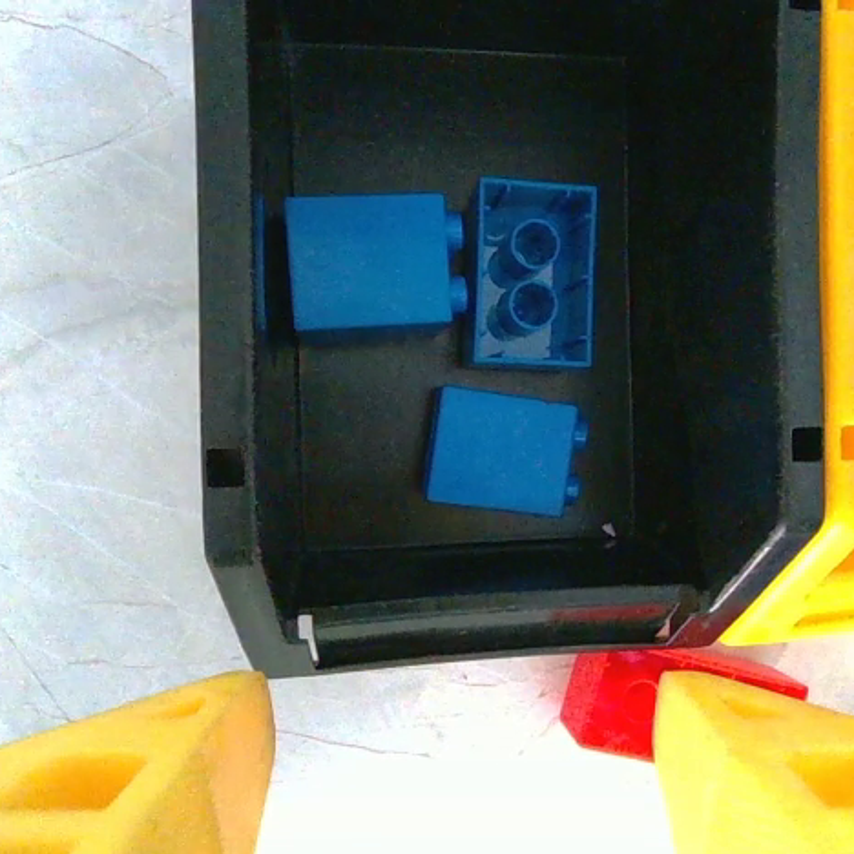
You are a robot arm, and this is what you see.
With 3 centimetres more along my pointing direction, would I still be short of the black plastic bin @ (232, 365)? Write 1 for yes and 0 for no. 1
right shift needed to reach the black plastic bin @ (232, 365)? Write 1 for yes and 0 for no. 0
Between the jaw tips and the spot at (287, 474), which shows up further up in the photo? In the photo, the spot at (287, 474) appears further up.
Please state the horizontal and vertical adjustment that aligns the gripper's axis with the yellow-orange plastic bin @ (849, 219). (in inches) The in-plane displacement from the gripper axis to the yellow-orange plastic bin @ (849, 219) amounts to 3.0 inches right and 2.0 inches up.
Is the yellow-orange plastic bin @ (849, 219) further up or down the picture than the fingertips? The yellow-orange plastic bin @ (849, 219) is further up in the picture.
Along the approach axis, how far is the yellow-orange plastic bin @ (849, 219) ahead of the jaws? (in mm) The approach-axis offset between the TCP and the yellow-orange plastic bin @ (849, 219) is 78 millimetres.
